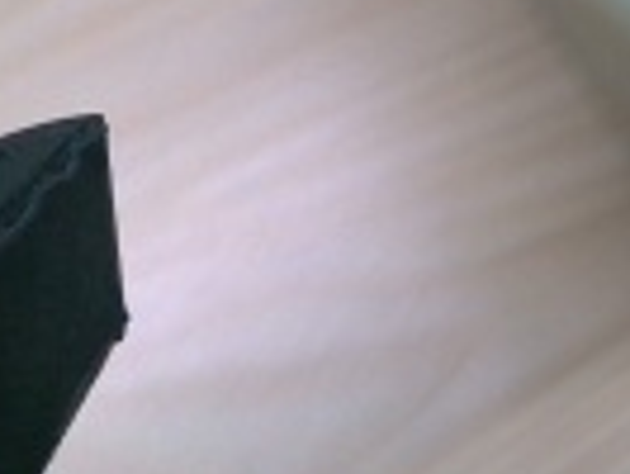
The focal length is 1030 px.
Say whether the spot at pixel [21, 82] is located less than 11 cm from the camera that shot this.
no
What depth would a depth sensor at the camera report for the spot at pixel [11, 239]? Round it.
8 cm
Next: the spot at pixel [438, 144] or the spot at pixel [187, 462], which is closer to the camera?
the spot at pixel [187, 462]
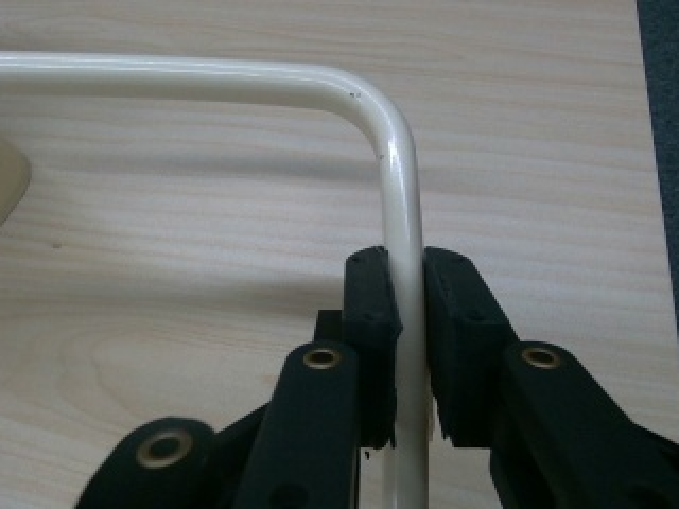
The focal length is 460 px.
Say whether the spot at pixel [319, 361] is located less than 5 cm from the camera that shot this.
no
What depth would a depth sensor at the camera report for the spot at pixel [329, 272]? Round it.
18 cm
Next: the spot at pixel [635, 344] or the spot at pixel [493, 319], which is closer to the camera?
the spot at pixel [493, 319]
